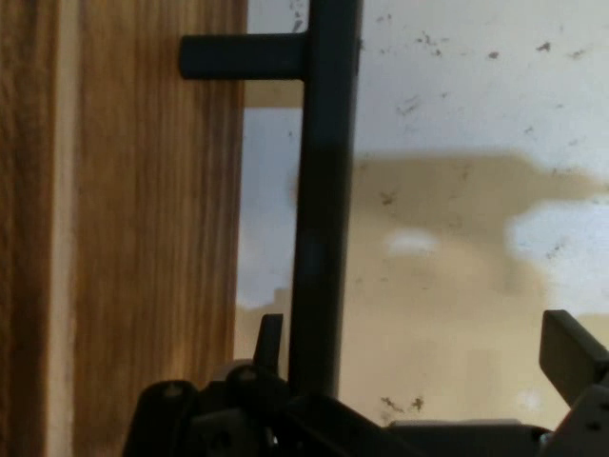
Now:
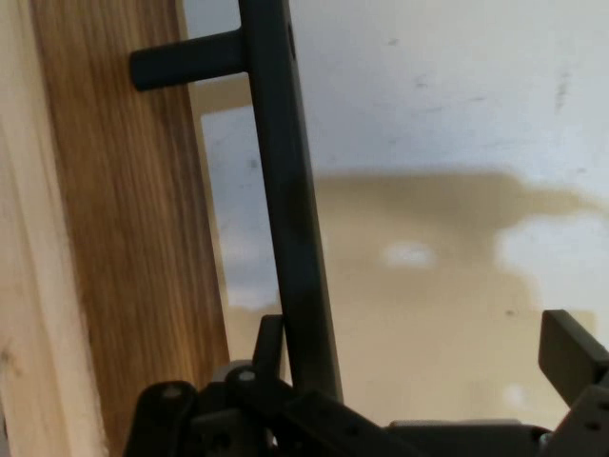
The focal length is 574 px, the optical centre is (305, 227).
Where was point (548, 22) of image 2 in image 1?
out of view
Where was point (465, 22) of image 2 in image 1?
out of view
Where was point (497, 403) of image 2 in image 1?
out of view
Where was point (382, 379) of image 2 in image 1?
out of view
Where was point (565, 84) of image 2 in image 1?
out of view
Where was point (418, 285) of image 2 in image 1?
out of view
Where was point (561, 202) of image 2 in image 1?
out of view
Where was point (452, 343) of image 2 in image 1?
out of view
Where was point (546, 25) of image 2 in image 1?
out of view
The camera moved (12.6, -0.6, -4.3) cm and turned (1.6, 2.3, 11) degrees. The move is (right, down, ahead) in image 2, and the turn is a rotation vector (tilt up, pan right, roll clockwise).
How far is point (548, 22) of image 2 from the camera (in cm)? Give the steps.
Same point in image 1: out of view, so can't triangulate
Estimated depth ~ 23.5 cm
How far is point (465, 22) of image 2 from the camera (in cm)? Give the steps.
Same point in image 1: out of view, so can't triangulate
Estimated depth ~ 24.2 cm
